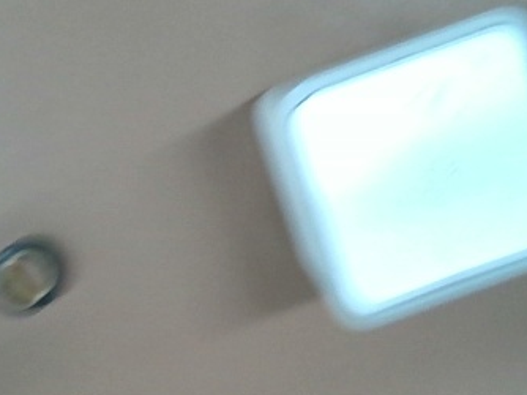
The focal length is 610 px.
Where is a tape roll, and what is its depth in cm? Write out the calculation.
Location: (24, 275)
Edges: (6, 247), (44, 305)
Span in pixels = sqrt((44 - 6)**2 + (305 - 247)**2) = 69 px
Actual span ~ 5.3 cm
Distance = focal length * actual span / span in pixels = 610 * 5.3 / 69 = 46.9 cm
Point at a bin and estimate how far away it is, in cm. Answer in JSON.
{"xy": [423, 165], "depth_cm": 34.4}
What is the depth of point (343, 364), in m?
0.50
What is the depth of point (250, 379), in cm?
50.0
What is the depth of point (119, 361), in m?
0.49
